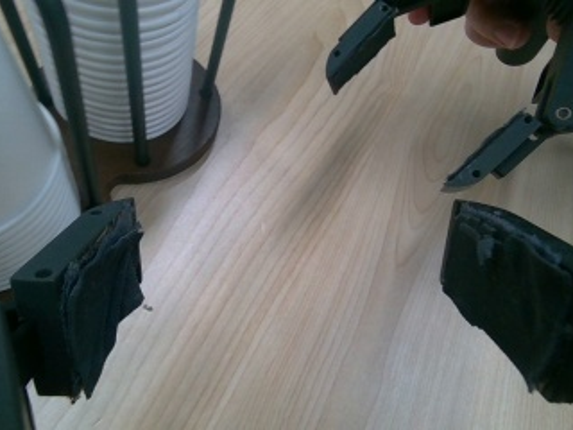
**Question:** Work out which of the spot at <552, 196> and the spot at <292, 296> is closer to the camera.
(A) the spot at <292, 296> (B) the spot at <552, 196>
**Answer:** A

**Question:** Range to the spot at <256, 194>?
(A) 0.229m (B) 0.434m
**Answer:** A

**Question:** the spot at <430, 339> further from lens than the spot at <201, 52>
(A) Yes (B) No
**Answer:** B

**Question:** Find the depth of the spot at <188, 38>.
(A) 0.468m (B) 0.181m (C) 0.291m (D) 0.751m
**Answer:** B

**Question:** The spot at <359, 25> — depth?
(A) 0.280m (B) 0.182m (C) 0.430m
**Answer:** B

